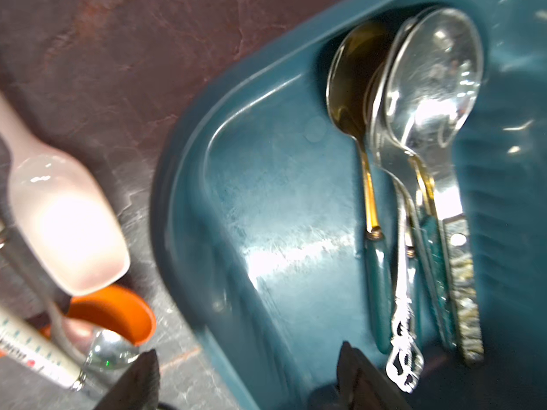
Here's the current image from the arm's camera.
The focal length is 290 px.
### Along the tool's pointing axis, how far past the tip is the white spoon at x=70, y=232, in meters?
roughly 0.047 meters

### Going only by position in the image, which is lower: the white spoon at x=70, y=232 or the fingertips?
the fingertips

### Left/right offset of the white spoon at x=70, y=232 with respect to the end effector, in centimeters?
7.9 centimeters to the left

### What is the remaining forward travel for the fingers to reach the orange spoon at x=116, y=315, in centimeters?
roughly 4.5 centimeters

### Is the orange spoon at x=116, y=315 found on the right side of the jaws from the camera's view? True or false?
false

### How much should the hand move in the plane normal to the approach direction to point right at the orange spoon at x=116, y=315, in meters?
0.067 meters to the left, 0.028 meters down

